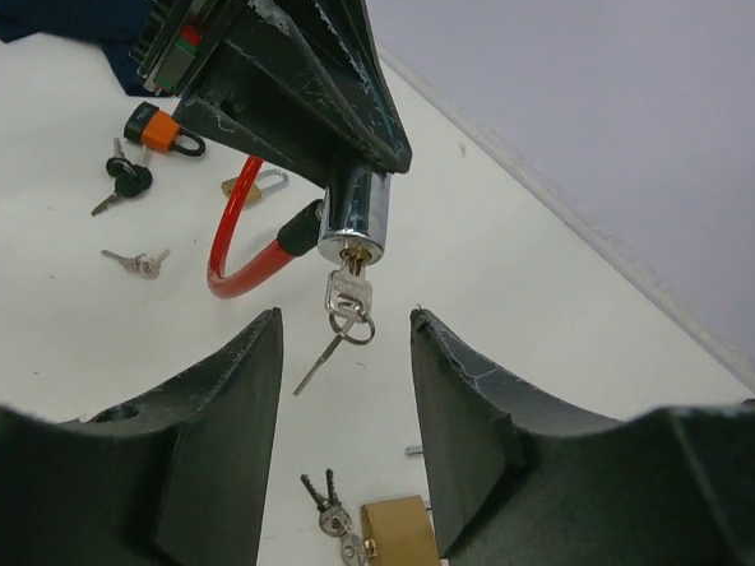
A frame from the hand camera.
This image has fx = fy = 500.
### If rows were numbered upward starting from the bottom edge, which of the chrome cylinder @ (357, 196) or the brass padlock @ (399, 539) would be in a higher-numbered row?
the chrome cylinder

### Working up from the photo's lower edge, would the chrome cylinder @ (357, 196) be met sooner than the brass padlock?
no

